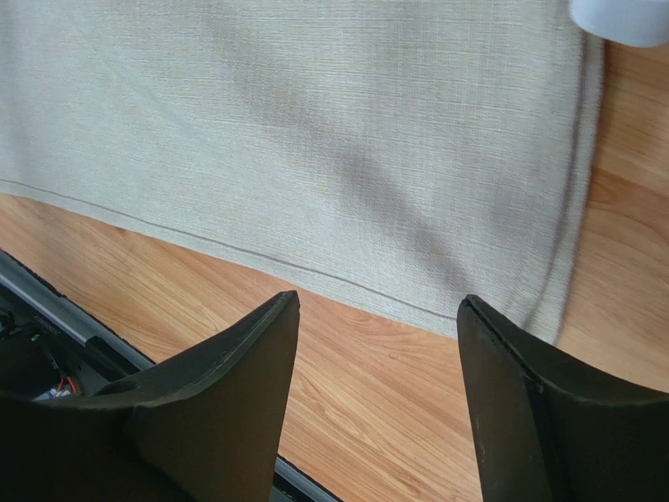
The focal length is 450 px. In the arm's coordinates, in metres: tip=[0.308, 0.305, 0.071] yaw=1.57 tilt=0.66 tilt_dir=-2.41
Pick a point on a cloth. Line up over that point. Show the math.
Cloth: pixel (341, 141)
Spot straight below the gripper: (436, 243)
Gap right in the picture ≈ -0.045 m
Gap up in the picture ≈ 0.041 m
Picture right, in the arm's axes = (cos(yaw), sin(yaw)) = (cos(1.57), sin(1.57)) = (0.001, 1.000)
Picture up, in the arm's axes = (-sin(yaw), cos(yaw)) = (-1.000, 0.001)
Move = gap right * picture right + gap up * picture up = -0.045 * (0.001, 1.000) + 0.041 * (-1.000, 0.001) = (-0.041, -0.045) m
Goal = tip + move = (0.308, 0.305) + (-0.041, -0.045) = (0.267, 0.260) m
Distance to move = sqrt((-0.041)^2 + (-0.045)^2) = 0.061 m
Lined up before the move (within 0.02 m)? 0.061 >= 0.02, so no
